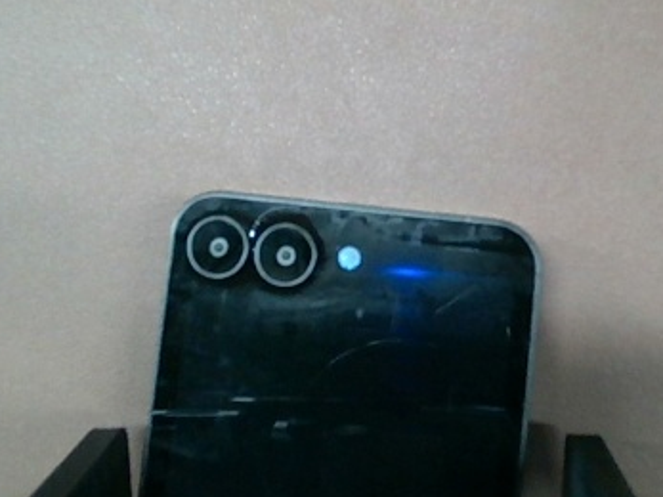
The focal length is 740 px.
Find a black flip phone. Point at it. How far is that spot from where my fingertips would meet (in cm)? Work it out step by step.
Where the fingertips would meet: pixel (353, 452), depth: about 16.4 cm
Black flip phone: pixel (335, 438), depth: about 14.3 cm
Ahead = object depth - fingertip depth = 14.3 - 16.4 = -2.1 cm
Right of the fingertips: about -0.2 cm
Down from the fingertips: about -1.0 cm
Straight-line distance = sqrt(ahead^2 + right^2 + down^2) = sqrt((-2.1)^2 + (-0.2)^2 + (-1.0)^2) = 2.3 cm
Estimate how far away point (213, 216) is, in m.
0.149
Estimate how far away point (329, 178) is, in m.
0.159
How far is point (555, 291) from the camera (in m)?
0.155
